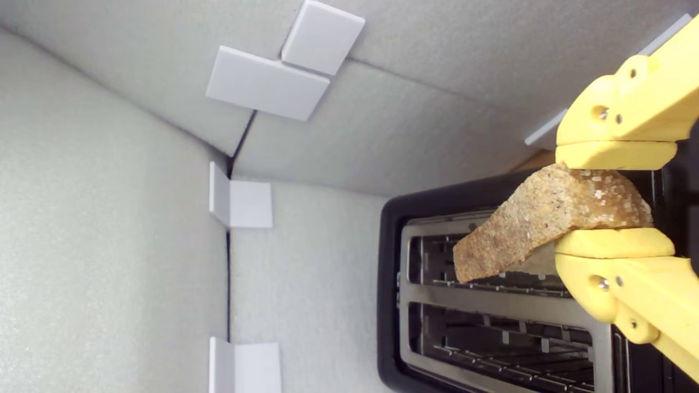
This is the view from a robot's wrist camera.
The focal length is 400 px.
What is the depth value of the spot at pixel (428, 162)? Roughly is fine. 63 centimetres.
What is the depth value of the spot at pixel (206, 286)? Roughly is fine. 49 centimetres.
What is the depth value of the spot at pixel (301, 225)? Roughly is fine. 63 centimetres.
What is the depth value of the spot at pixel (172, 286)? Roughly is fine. 45 centimetres.
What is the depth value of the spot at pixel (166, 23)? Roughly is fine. 41 centimetres.
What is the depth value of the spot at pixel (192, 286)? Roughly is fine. 47 centimetres.
